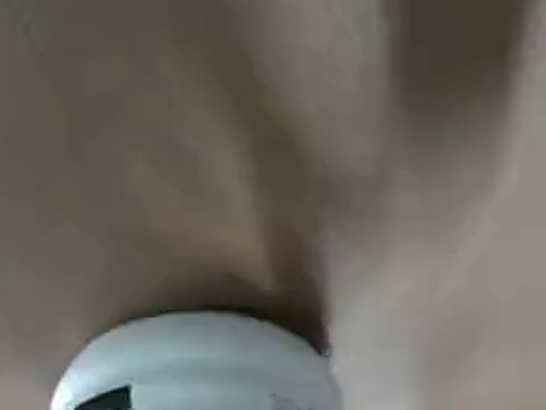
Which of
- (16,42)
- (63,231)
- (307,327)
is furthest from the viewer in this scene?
(307,327)

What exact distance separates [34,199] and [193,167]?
2.7 cm

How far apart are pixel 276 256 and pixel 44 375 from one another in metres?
0.063

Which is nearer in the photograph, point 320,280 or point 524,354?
point 320,280

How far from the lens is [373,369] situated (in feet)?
0.538

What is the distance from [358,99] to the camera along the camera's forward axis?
10.8 centimetres

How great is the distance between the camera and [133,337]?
0.437ft

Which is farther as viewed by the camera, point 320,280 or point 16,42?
point 320,280

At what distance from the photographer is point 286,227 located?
0.127 meters

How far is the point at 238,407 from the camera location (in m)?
0.122

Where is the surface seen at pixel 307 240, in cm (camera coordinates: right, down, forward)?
(0.6, 0.7, 13.0)

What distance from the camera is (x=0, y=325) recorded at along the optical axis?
0.142 m

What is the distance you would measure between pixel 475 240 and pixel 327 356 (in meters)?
0.044

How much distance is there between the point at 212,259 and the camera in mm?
132

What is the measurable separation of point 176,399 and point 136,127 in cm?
4.6

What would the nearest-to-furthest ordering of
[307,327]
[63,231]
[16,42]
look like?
[16,42], [63,231], [307,327]

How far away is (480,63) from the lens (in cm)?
10.5

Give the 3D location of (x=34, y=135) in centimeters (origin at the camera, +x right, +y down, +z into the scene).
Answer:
(-3.5, -1.0, 10.8)

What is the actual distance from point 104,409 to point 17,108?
5.3cm

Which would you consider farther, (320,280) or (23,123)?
(320,280)

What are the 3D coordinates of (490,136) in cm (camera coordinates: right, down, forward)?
(3.3, -1.0, 11.5)

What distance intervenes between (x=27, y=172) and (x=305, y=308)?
0.197ft

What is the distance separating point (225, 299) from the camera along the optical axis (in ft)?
0.461
